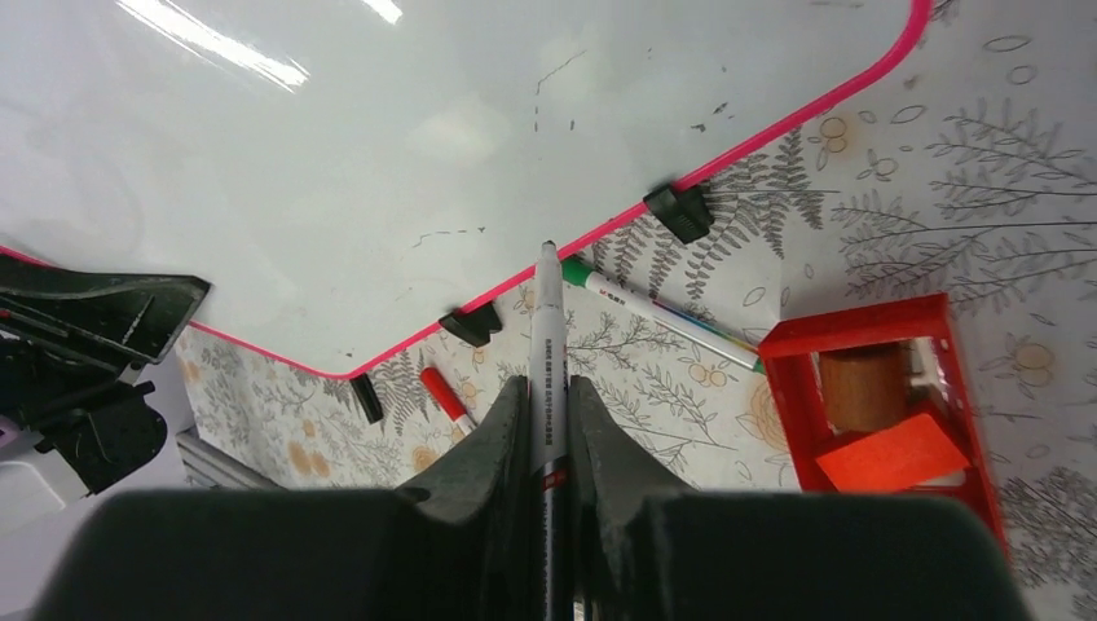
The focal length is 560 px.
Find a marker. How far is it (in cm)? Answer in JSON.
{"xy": [546, 324], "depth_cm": 14.0}
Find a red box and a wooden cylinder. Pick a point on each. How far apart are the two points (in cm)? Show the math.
Red box: at (957, 388), depth: about 20.9 cm
Wooden cylinder: at (864, 386), depth: about 20.7 cm
Gap in the image plane: about 3.6 cm
Depth gap = 20.9 - 20.7 = 0.2 cm
Straight-line distance = sqrt(gap in the image plane^2 + depth gap^2) = sqrt(3.6^2 + 0.2^2) = 3.6 cm
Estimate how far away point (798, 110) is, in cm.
19.8
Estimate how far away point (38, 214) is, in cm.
29.6
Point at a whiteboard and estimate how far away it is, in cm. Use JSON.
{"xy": [388, 130], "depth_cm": 23.0}
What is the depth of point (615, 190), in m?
0.234
